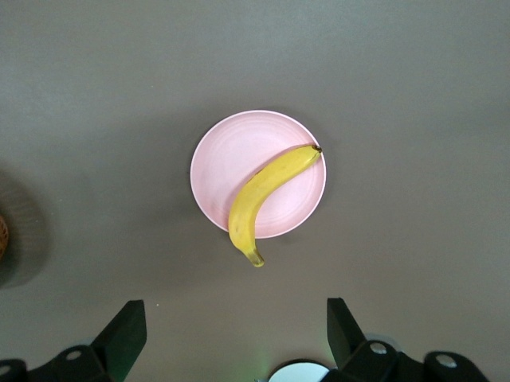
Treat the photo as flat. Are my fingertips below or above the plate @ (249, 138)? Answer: Below
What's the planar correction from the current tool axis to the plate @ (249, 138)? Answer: Right by 0.1 in, then up by 4.1 in
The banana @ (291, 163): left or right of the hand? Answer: Right
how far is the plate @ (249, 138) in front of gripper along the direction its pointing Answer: 11.6 in
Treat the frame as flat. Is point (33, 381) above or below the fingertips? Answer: Below
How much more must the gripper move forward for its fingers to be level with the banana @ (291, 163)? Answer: 10.7 in
